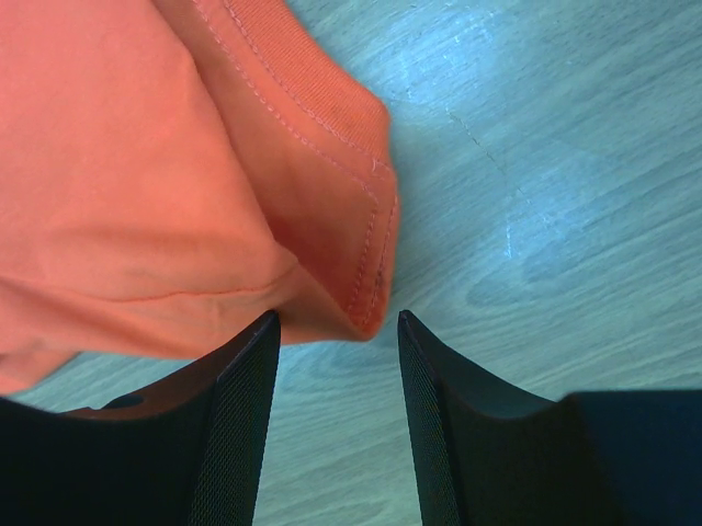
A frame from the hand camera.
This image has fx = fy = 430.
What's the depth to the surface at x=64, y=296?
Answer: around 16.7cm
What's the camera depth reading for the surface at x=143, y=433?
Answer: around 5.6cm
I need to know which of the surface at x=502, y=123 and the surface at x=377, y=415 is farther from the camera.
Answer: the surface at x=377, y=415
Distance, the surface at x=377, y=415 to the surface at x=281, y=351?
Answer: around 5.1cm
